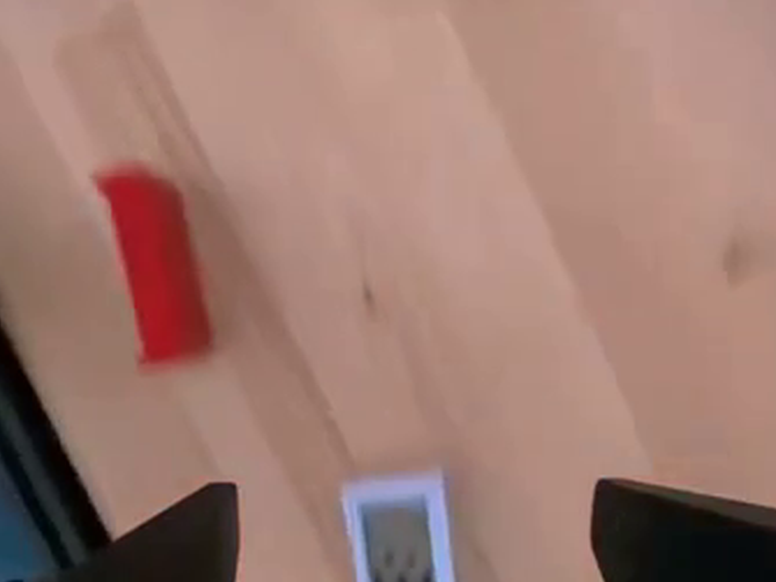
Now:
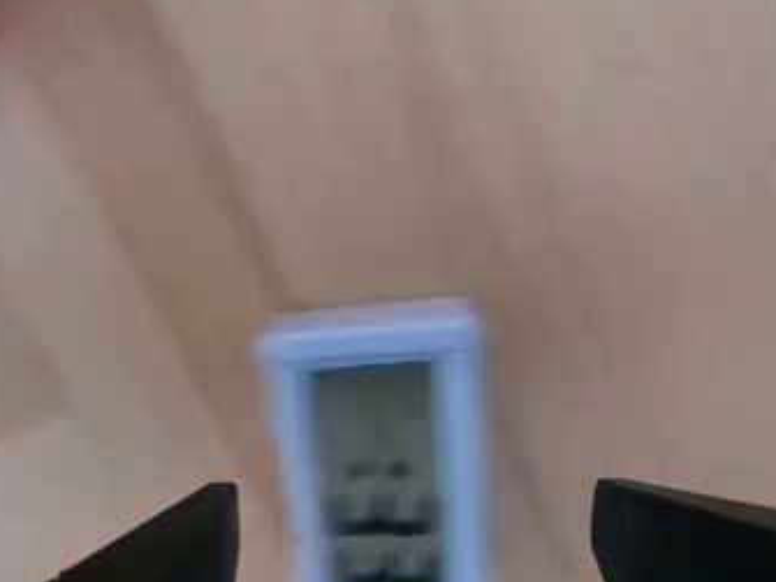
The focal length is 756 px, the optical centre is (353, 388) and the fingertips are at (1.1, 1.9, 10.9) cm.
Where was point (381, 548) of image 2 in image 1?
out of view
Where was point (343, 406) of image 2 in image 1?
[381, 527]
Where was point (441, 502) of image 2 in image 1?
[432, 573]
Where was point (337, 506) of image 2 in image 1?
[378, 580]
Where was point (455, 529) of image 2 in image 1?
out of view
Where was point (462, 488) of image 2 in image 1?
[441, 566]
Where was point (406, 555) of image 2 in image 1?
out of view
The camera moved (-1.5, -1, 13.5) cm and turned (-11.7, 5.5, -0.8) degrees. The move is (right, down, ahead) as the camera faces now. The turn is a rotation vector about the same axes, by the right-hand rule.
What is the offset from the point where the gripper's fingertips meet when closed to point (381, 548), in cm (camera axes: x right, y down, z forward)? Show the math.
Match in image 1: out of view, so can't triangulate
Depth by eye ~ 13.7 cm
Right of the camera = (x - centre x) * depth / focal length = (381 - 353) * 13.7 / 756 = 0.5 cm
Down from the camera = (y - centre y) * depth / focal length = (548 - 388) * 13.7 / 756 = 2.9 cm
From the fingertips = (right, down, depth) - fingertips = (0.5, 2.9, 13.7) - (1.1, 1.9, 10.9) = (-0.6, 1.0, 2.8) cm
If I closed now, would that point be between the fingertips? no
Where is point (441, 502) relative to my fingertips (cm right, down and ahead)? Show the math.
Match in image 1: (432, 573)
Lens distortion: small
With the camera's turn undone = (432, 573) rotated by (11.7, -5.5, 0.8) degrees = (356, 415)
Parallax in y = 415 - 502 = -87 px
Pixels from centre = 415 - 388 = 27 px
Depth = (focal length * move down - pixels from centre * move ahead) / parallax = (756 * (-1) - 27 * 13.5) / (-87) = (-756 - 364.5) / (-87) = -1120.5 / (-87) = 12.9 cm
Right of the camera = (x - centre x) * depth / focal length = (441 - 353) * 12.9 / 756 = 1.5 cm
Down from the camera = (y - centre y) * depth / focal length = (502 - 388) * 12.9 / 756 = 1.9 cm
From the fingertips = (right, down, depth) - fingertips = (1.5, 1.9, 12.9) - (1.1, 1.9, 10.9) = (0.4, 0.0, 2.0) cm
If I closed now, would that point be between the fingertips? no
